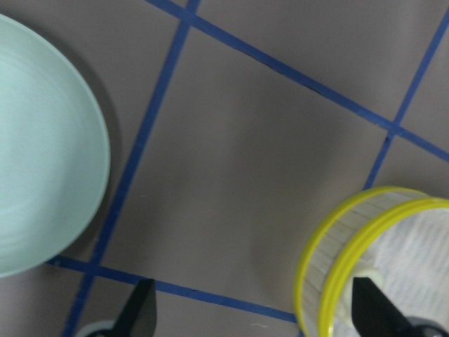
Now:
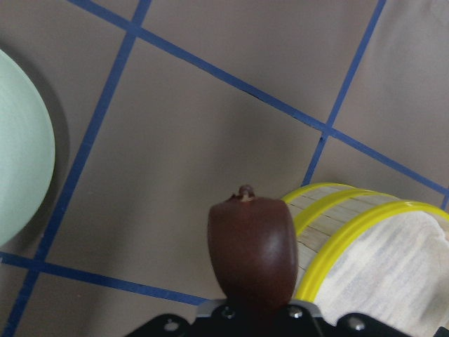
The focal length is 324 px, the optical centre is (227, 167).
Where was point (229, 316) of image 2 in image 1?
on the gripper
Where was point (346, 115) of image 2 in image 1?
[416, 111]
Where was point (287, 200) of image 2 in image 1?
[348, 206]
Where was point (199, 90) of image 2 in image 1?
[257, 86]
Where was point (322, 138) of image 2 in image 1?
[388, 138]
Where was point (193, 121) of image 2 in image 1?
[250, 120]
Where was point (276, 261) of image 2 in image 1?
moved
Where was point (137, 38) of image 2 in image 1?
[191, 28]
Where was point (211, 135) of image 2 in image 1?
[268, 135]
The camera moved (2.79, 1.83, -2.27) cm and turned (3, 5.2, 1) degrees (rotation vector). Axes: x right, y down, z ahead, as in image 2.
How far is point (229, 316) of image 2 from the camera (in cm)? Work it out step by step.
Same point in image 1: it moves with the camera, so can't triangulate
Estimated depth ≈ 11.1 cm
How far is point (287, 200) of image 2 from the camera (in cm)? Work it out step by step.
Same point in image 1: (348, 206)
Lens distortion: small
Without the rotation = (348, 206) rotated by (-3, -5.2, -1) degrees = (317, 220)
Parallax in x = 317 - 287 = 30 px
Pixels from centre = 317 - 227 = 90 px
Depth = (focal length × move right - pixels from centre × move ahead) / parallax = (324 × 2.79 - 90 × (-2.27)) / 30 = (903.96 - (-204.3)) / 30 = 1108.26 / 30 = 36.9 cm
